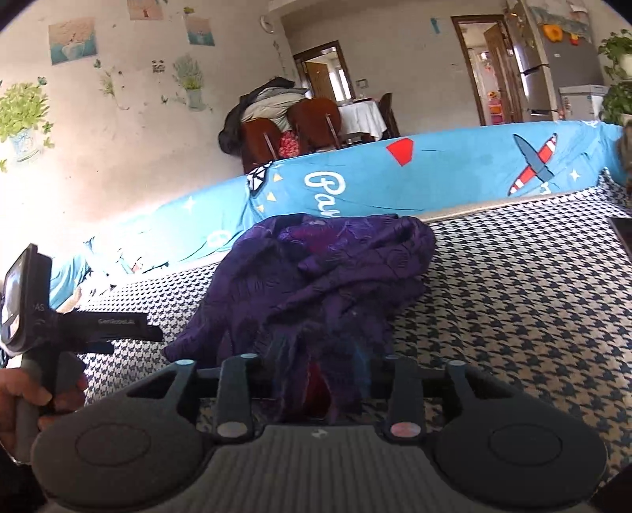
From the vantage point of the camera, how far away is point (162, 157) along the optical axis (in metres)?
1.44

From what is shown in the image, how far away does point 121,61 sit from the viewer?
1062 millimetres

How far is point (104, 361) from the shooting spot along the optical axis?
423 mm

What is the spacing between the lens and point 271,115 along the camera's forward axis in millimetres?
1709

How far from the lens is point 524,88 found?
177.9 cm

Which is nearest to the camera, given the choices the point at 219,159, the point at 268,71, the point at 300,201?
the point at 300,201

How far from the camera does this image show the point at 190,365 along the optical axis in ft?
0.28

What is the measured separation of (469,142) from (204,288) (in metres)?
0.63

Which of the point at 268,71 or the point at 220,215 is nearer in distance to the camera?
the point at 220,215

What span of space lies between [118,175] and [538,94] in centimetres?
296.0

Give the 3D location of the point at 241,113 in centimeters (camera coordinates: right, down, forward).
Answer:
(-50.9, -106.6, 169.1)

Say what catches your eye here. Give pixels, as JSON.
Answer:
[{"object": "fridge", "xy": [553, 79]}, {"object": "purple garment", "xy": [328, 276]}]

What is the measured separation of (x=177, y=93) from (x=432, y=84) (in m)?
3.30

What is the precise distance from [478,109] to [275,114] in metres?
3.14

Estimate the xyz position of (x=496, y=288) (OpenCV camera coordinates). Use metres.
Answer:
(0.224, 0.017, 0.322)

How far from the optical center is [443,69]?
3.02 meters

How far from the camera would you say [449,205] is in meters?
0.55
